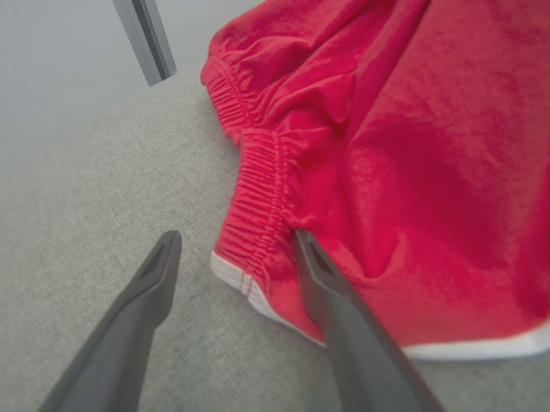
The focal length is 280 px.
Give me the depth of point (122,90). Give it in inches. Digits only.
19.8
What's the camera depth reading for point (88,223)? Give it in inches. Digits only.
5.5
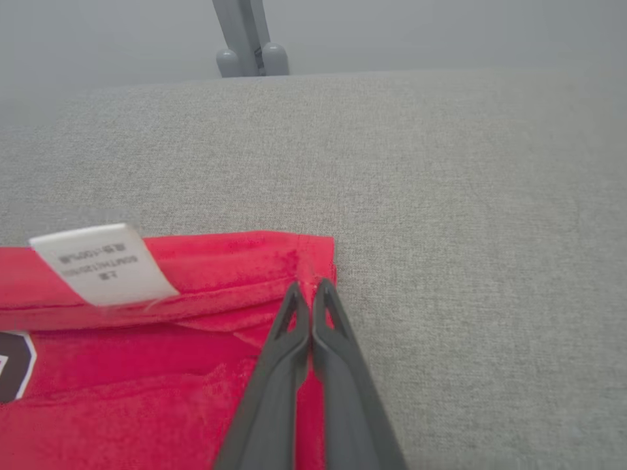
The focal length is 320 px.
Give me the depth of point (464,200). Give it in inches. Digits only.
6.6
What's the camera depth reading for point (411,369)? Give it in inches. Digits only.
4.8
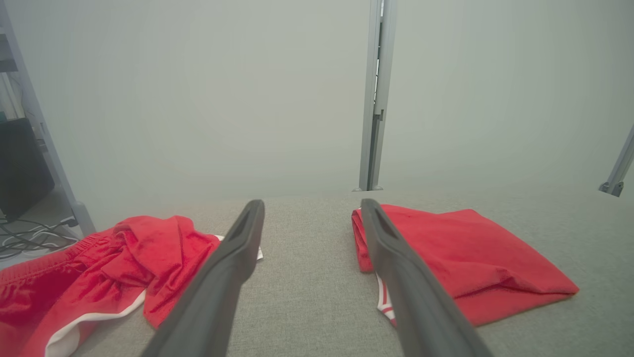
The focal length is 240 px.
Give me the depth of point (133,14). Give it in inches. Digits only.
22.8
What's the camera depth reading for point (557,334)? Give it in inches. Digits only.
8.3
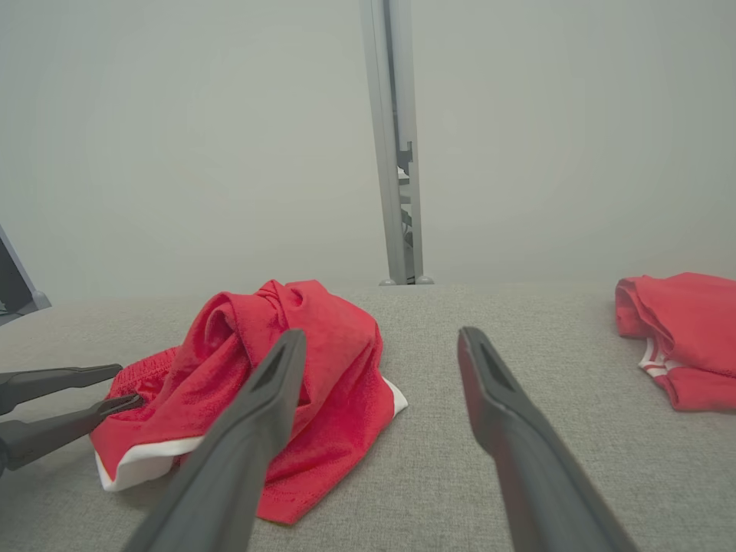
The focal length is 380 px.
Give me the depth of point (189,139). Give it in inches. Digits only.
29.1
What's the camera depth reading for point (430,464)? Give it in inches. Digits only.
8.2
